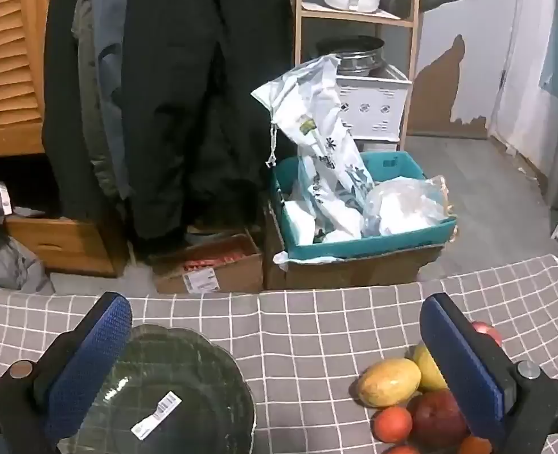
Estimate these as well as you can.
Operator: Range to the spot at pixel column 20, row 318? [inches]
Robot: 16.5 in
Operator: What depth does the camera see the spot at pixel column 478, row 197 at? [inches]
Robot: 53.2 in
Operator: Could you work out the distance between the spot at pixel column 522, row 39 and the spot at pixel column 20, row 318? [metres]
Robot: 2.220 m
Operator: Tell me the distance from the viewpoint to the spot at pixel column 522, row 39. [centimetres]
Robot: 131.4 cm
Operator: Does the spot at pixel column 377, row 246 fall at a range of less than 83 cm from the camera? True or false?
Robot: True
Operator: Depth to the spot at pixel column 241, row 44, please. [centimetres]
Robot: 55.7 cm
